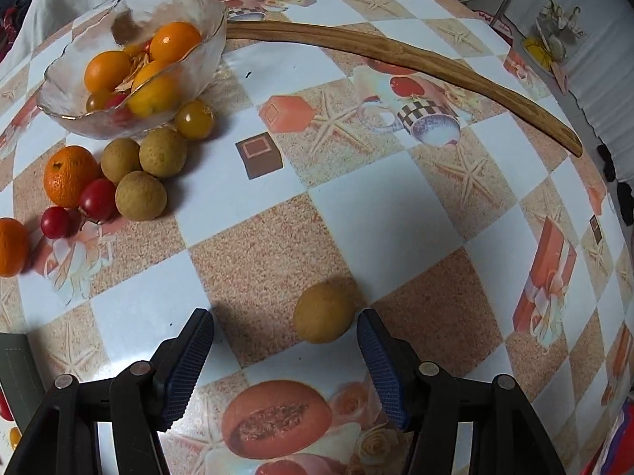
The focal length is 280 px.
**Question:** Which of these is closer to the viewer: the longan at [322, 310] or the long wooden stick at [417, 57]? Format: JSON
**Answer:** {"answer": "longan"}

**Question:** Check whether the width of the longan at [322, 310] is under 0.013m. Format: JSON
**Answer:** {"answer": false}

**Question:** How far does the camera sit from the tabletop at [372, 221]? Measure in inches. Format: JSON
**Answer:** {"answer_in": 5}

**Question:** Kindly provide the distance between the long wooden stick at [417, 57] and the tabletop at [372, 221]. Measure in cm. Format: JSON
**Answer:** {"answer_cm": 14}

